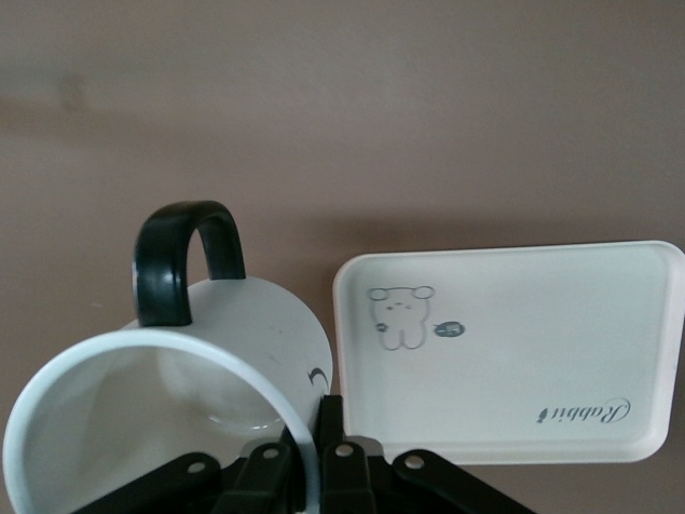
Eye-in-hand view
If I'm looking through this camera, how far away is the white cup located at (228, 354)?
About 11.8 cm.
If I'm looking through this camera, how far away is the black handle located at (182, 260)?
About 12.3 cm.
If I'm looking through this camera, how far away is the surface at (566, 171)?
About 34.6 cm.
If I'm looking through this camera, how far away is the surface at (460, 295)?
About 37.7 cm.
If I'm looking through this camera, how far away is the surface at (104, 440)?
About 15.8 cm.
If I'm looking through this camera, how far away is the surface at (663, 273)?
About 35.9 cm.
